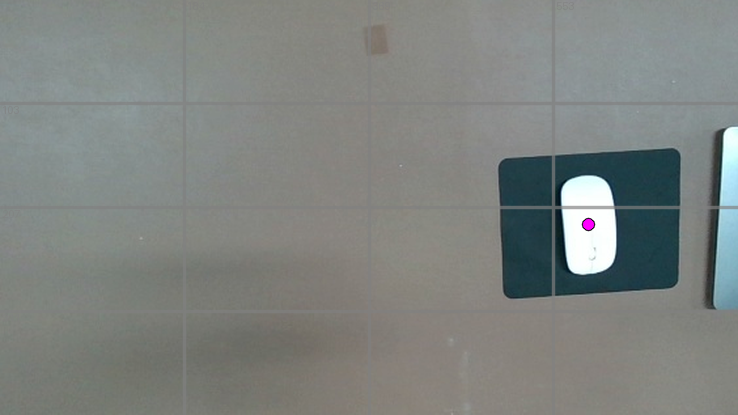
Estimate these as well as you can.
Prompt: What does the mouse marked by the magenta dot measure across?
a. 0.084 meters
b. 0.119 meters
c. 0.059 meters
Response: c. 0.059 meters

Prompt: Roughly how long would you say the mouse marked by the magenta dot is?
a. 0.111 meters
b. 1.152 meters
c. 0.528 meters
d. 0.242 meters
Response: a. 0.111 meters

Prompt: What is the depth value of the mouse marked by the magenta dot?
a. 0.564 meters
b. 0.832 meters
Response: a. 0.564 meters

